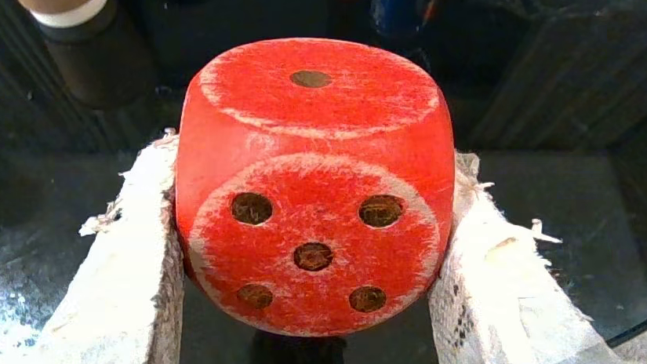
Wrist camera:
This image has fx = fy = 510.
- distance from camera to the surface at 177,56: 0.318 m.
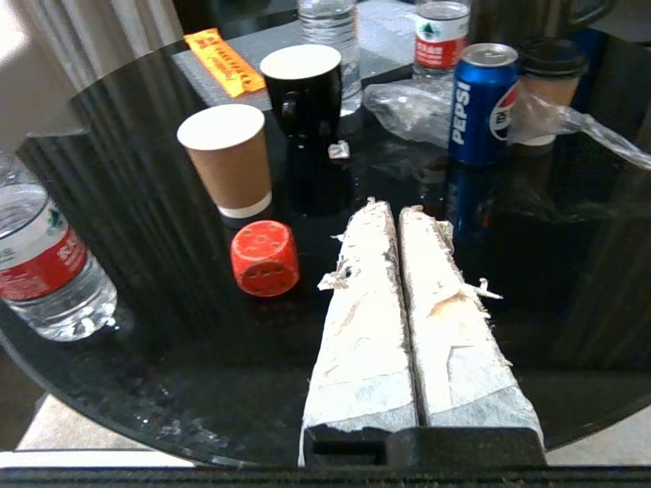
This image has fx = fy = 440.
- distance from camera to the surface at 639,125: 0.508 m.
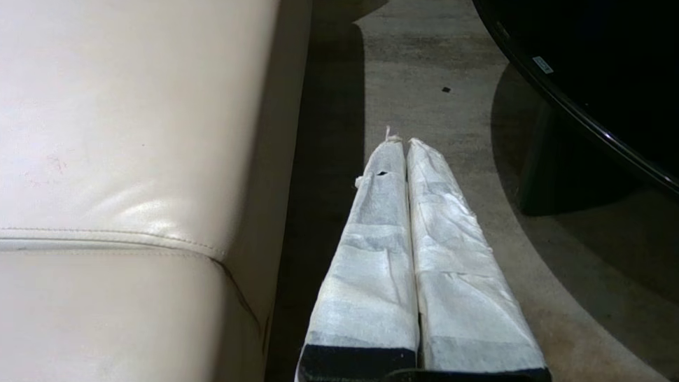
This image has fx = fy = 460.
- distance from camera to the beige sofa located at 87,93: 0.431 m.
